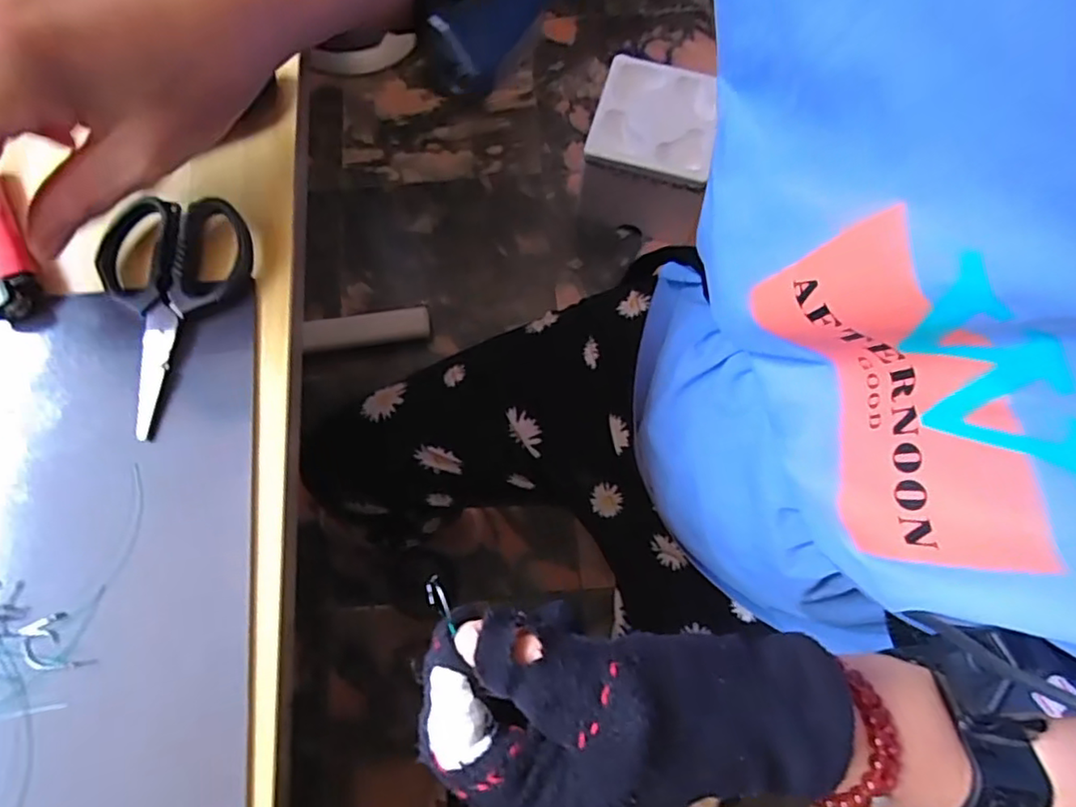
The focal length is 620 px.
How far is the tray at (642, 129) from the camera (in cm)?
106.7
